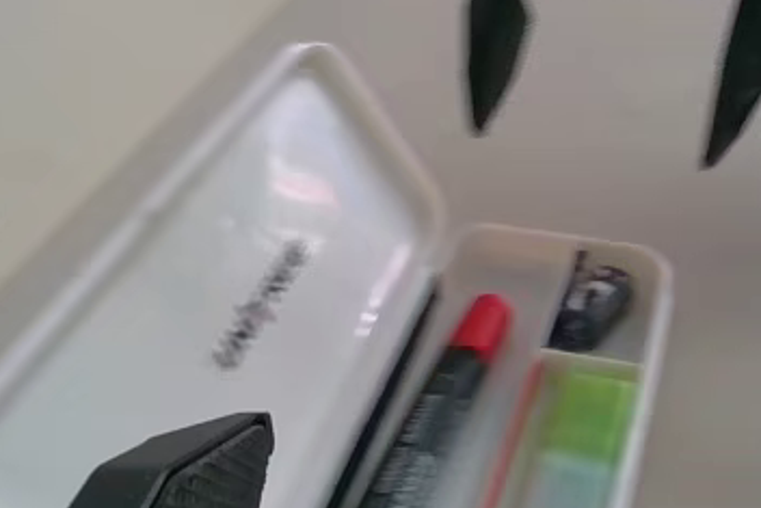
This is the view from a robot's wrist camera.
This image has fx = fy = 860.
What is the distance between the camera and the red marker, in inches?
about 10.4 inches

Teleop here, how wide is the bright green cap so I can set the jaws, in inches?
about 1.0 inches

please estimate depth for the bright green cap
Answer in inches.
about 11.0 inches

how far is it the bright green cap at (589, 418) to the red marker at (407, 472)
Answer in inches.
about 2.4 inches

